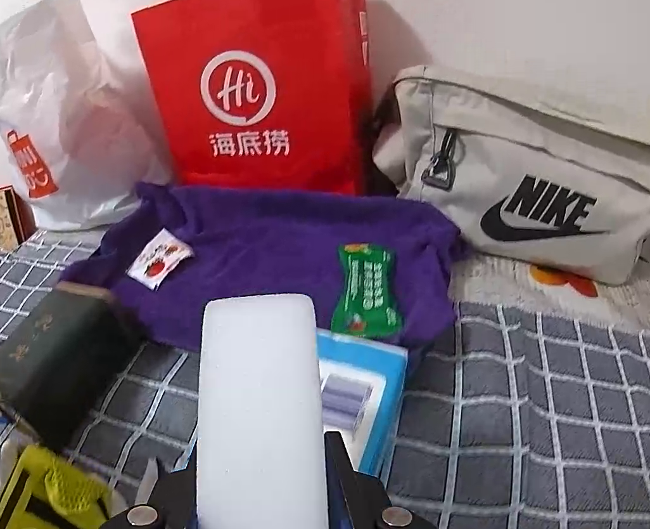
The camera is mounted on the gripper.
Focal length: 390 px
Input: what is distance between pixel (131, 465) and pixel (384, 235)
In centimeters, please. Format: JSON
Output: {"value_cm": 31.1}
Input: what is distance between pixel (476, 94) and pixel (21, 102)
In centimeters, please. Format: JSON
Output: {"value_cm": 49.1}
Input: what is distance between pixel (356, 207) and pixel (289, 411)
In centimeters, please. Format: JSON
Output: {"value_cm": 33.5}
